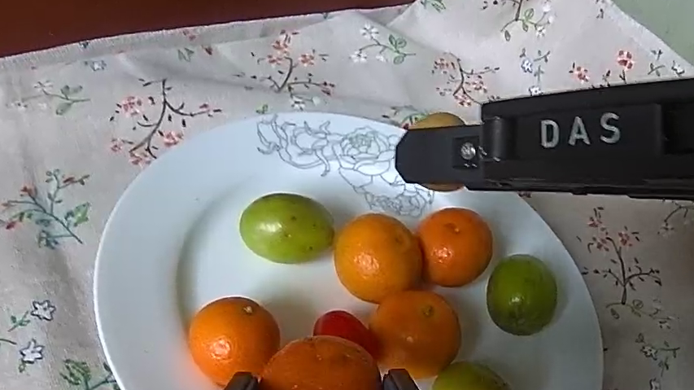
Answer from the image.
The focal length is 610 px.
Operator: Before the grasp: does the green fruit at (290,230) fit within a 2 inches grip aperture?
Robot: yes
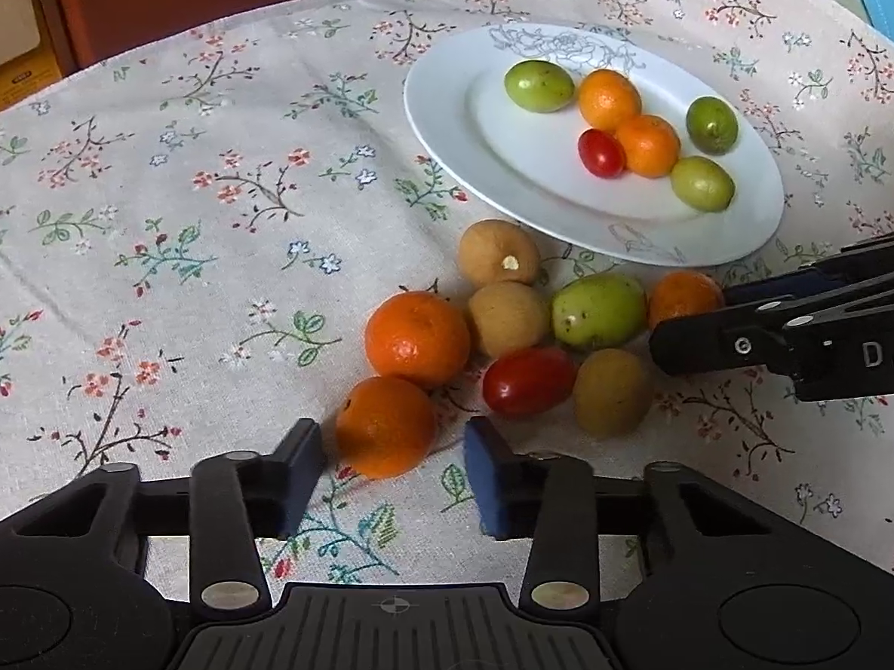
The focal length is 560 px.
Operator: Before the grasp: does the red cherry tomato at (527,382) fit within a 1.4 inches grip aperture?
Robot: yes
